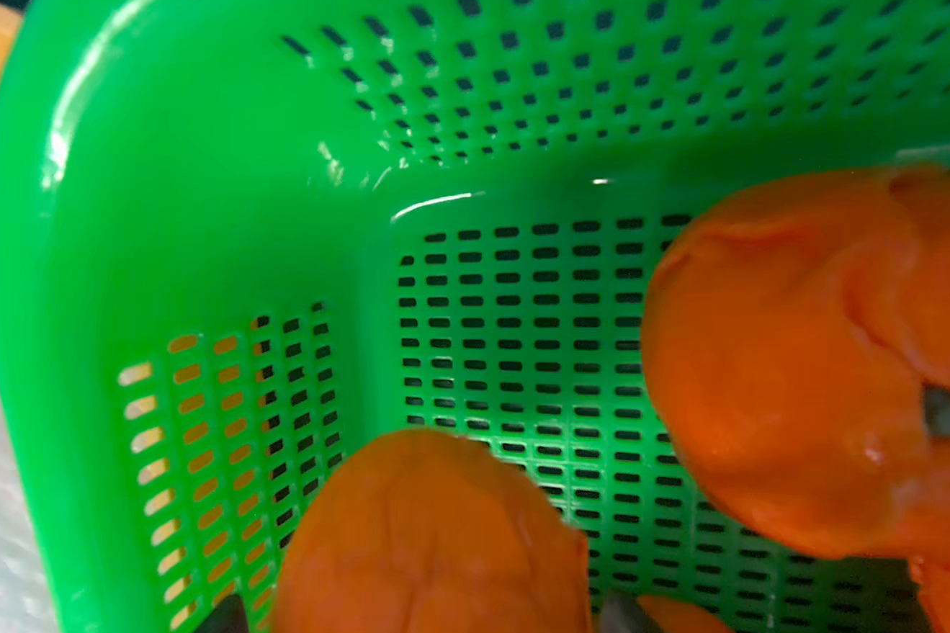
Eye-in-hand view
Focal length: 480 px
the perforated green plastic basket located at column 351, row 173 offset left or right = Left by 1.7 cm.
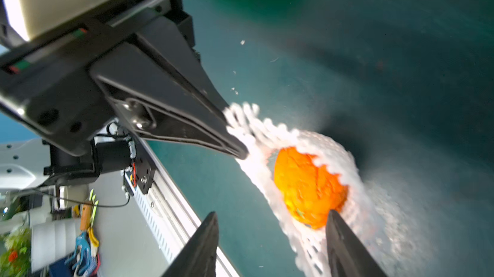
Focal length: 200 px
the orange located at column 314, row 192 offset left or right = Right by 2.9 cm.
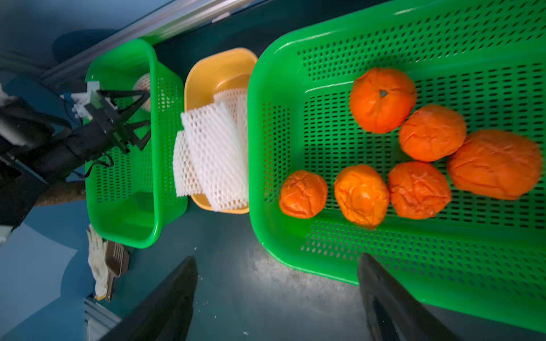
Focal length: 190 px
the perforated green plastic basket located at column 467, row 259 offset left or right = Right by 20.2 cm.
